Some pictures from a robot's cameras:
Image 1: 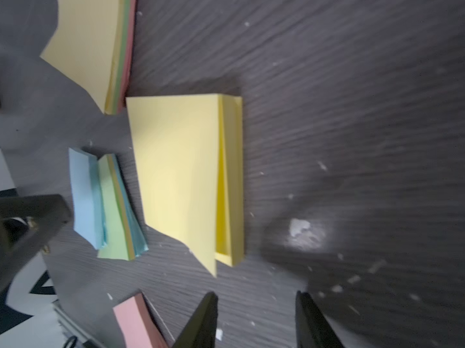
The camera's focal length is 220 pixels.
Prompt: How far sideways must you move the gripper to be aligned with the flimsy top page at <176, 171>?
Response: 4.2cm to the left.

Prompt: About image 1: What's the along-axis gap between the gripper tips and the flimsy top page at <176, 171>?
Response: ~3.6cm.

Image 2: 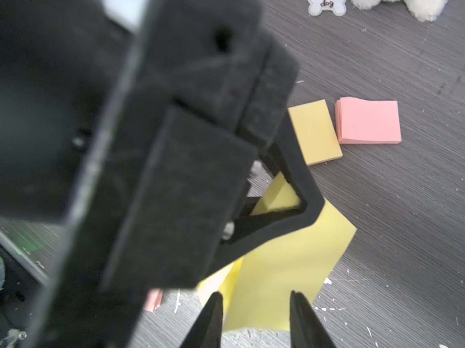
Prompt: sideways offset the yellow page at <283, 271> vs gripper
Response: 1.3cm to the right.

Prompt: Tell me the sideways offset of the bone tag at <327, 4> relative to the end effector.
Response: 9.4cm to the right.

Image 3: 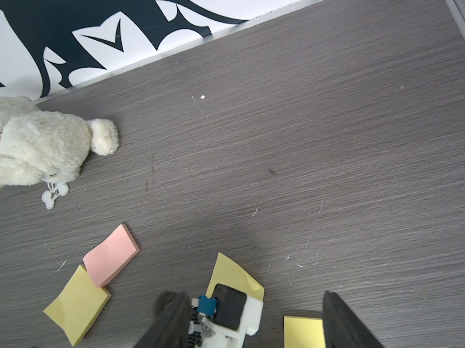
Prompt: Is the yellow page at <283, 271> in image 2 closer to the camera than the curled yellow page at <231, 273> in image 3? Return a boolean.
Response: True

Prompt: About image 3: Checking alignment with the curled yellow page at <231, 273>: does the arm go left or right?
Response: Left.

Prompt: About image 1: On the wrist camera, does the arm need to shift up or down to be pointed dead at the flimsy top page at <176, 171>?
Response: Up.

